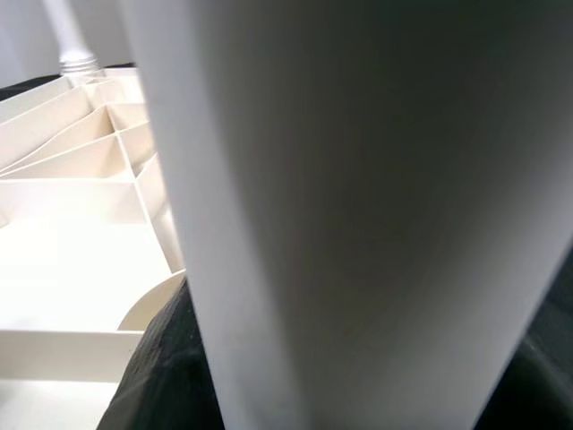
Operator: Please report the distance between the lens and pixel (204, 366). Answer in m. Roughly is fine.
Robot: about 0.06 meters
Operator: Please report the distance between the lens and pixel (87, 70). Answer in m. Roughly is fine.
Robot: about 0.44 meters
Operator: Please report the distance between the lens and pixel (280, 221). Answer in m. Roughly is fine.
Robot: about 0.05 meters
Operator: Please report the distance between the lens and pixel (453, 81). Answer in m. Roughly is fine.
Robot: about 0.04 meters
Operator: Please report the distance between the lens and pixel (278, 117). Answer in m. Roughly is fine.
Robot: about 0.05 meters
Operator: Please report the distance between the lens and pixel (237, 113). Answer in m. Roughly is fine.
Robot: about 0.05 meters
